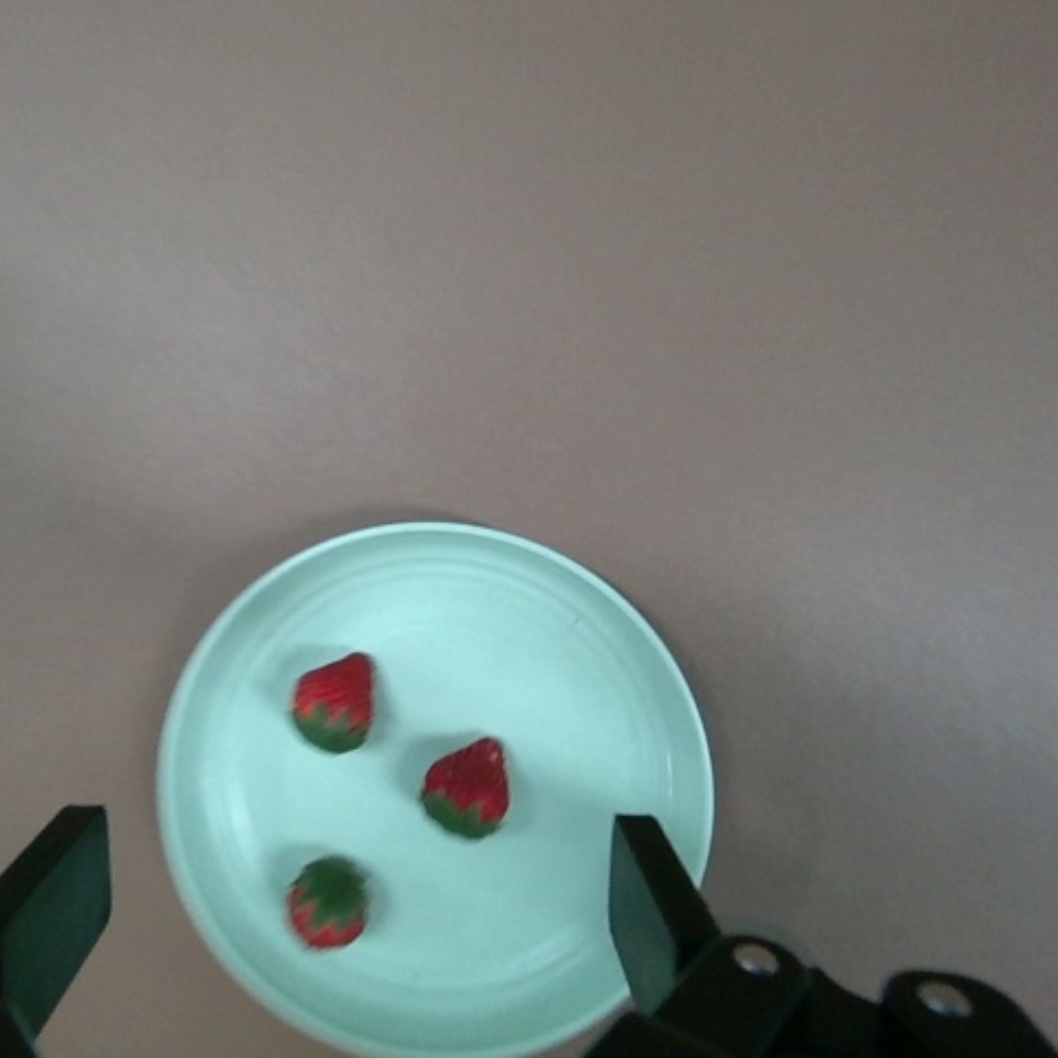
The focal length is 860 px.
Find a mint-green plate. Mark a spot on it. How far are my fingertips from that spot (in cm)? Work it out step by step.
Where the fingertips would meet: pixel (361, 861), depth ≈ 16.4 cm
Mint-green plate: pixel (483, 957), depth ≈ 32.4 cm
Ahead = object depth - fingertip depth = 32.4 - 16.4 = 16.0 cm
Right of the fingertips ≈ 3.7 cm
Down from the fingertips ≈ 9.8 cm
Distance = sqrt(ahead^2 + right^2 + down^2) = sqrt(16.0^2 + 3.7^2 + 9.8^2) = 19.1 cm
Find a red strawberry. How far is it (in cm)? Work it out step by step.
Position in the image: (463, 787)
Opposite edges: (452, 755), (491, 832)
Apparent size = sqrt((491 - 452)^2 + (832 - 755)^2) = 86 px
Real size ≈ 2.9 cm
Distance from the camera = focal length * real size / apparent size = 860 * 2.9 / 86 = 29.0 cm
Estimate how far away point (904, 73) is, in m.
0.30
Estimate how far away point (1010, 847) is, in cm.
31.3
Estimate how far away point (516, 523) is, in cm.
32.3
